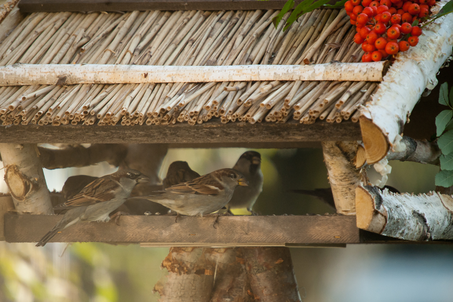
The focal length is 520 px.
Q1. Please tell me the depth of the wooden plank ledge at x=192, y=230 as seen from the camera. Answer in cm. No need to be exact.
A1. 64 cm

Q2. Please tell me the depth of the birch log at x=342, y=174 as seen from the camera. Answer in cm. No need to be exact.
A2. 61 cm

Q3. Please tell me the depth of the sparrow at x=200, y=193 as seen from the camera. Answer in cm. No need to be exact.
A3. 65 cm

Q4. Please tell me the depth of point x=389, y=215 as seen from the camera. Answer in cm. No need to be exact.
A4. 56 cm

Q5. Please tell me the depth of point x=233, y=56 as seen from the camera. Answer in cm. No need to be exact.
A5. 63 cm

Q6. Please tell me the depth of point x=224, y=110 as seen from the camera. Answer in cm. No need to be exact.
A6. 55 cm

